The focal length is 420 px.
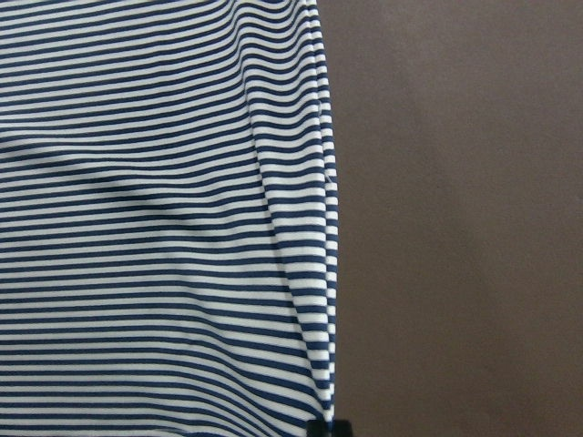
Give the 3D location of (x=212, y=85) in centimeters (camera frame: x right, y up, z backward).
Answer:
(-4.4, 7.4, -23.4)

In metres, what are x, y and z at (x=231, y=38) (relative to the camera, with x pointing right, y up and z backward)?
(-0.034, 0.099, -0.234)

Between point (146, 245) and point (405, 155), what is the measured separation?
0.480 ft

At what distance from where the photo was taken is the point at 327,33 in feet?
0.77

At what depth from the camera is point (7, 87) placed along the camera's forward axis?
25.0cm

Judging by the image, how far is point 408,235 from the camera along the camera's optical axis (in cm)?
22.2

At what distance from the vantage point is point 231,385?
0.642 feet

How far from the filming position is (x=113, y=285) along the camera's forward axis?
22.4 centimetres

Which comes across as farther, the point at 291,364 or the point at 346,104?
the point at 346,104

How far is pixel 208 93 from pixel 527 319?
20.5cm

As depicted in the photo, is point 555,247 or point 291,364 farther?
point 555,247

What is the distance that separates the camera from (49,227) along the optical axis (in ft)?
0.77

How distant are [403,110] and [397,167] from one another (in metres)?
0.03

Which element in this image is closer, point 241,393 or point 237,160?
point 241,393

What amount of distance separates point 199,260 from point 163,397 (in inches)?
2.74

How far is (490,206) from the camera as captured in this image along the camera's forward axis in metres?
0.22

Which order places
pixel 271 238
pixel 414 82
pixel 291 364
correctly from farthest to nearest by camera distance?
pixel 414 82, pixel 271 238, pixel 291 364

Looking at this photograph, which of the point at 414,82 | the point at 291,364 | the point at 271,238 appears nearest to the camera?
the point at 291,364

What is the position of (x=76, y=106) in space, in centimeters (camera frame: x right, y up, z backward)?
(-12.5, 6.4, -24.4)

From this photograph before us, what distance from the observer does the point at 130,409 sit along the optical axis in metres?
0.21

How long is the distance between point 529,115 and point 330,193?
111 millimetres

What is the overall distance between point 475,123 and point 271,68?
0.363ft

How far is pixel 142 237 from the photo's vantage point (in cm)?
22.5
